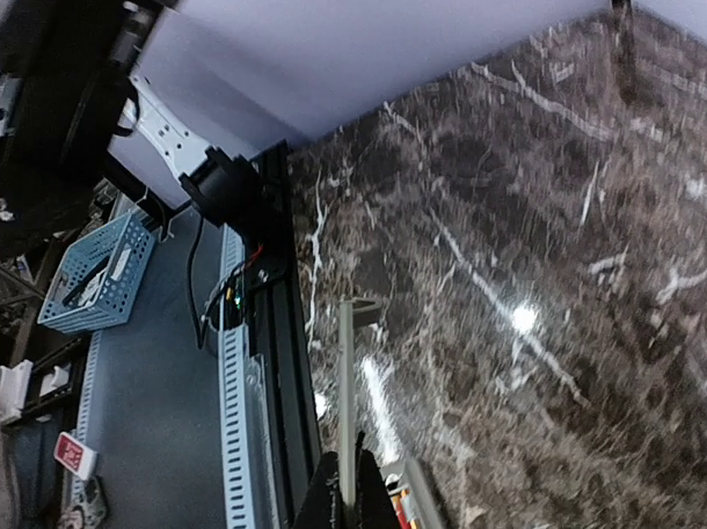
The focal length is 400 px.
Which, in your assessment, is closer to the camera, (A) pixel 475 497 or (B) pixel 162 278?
(A) pixel 475 497

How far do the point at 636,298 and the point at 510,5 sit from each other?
1.800 feet

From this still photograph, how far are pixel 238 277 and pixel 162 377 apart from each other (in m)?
0.185

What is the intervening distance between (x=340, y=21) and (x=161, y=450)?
67.3cm

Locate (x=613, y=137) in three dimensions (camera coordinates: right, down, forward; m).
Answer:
(0.306, -0.149, 0.382)

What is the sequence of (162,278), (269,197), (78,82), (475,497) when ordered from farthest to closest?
1. (162,278)
2. (269,197)
3. (475,497)
4. (78,82)

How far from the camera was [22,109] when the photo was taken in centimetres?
12.2

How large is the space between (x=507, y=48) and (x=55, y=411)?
109.6 centimetres

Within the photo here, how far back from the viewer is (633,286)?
11.63 inches

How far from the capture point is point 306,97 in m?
0.633

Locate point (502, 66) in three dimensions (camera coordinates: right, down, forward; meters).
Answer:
(0.234, -0.309, 0.539)

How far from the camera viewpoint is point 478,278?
378 millimetres

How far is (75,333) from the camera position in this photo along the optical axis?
2.246ft

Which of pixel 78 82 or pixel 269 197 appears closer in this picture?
pixel 78 82

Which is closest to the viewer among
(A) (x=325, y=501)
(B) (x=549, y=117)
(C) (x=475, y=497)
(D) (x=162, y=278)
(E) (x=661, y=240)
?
(A) (x=325, y=501)

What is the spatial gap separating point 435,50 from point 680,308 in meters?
0.550

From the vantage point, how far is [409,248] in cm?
43.6

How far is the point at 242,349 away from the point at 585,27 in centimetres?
72.9

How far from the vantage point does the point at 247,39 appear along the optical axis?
536mm

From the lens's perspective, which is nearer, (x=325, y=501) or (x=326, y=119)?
(x=325, y=501)

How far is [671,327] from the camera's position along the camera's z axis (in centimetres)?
26.0

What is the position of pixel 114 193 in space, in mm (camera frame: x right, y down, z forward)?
(-723, -215, 1040)

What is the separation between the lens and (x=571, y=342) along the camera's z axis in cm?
30.1
